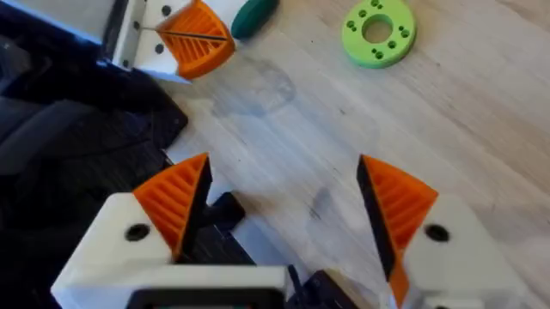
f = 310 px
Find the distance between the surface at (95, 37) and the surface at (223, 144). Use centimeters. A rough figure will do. Approx. 23 cm.
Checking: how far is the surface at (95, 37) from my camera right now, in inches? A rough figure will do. Approx. 12 in.
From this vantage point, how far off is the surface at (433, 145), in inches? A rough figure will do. Approx. 15 in.
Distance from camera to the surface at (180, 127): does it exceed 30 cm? Yep.
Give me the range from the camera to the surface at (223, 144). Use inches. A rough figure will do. Approx. 19 in.
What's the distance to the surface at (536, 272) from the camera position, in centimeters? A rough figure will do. Approx. 33 cm.
